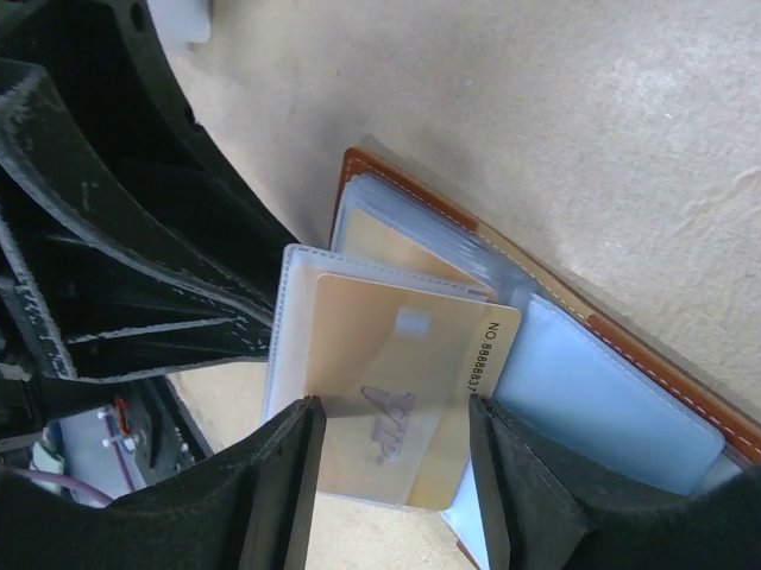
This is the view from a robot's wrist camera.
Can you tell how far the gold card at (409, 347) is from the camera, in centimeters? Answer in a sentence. That's 14 centimetres.
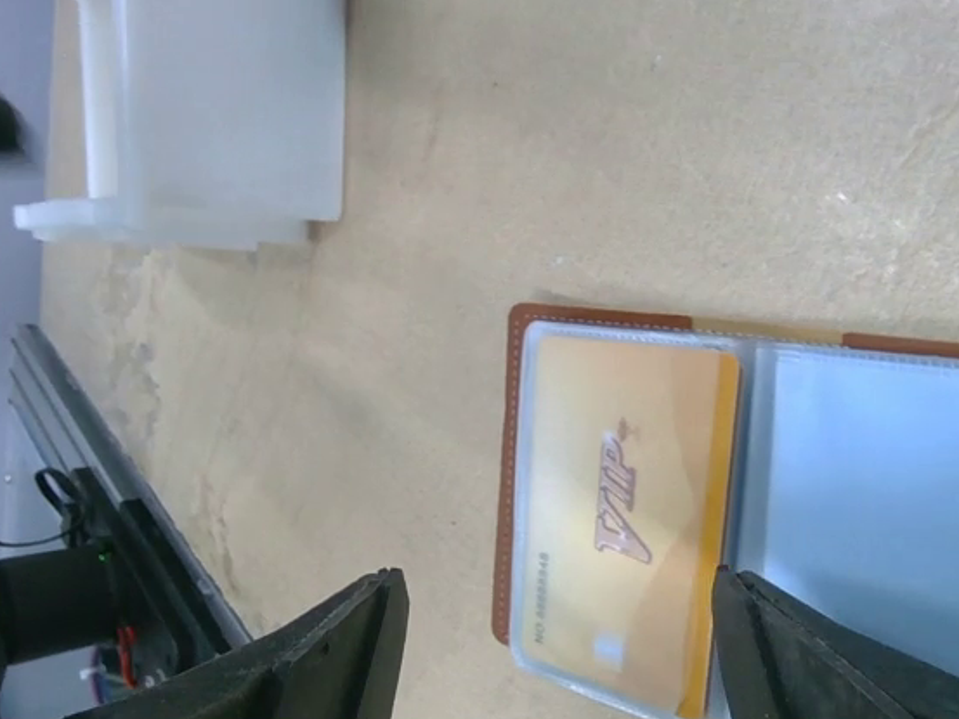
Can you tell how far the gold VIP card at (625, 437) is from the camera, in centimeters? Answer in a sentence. That's 18 centimetres.
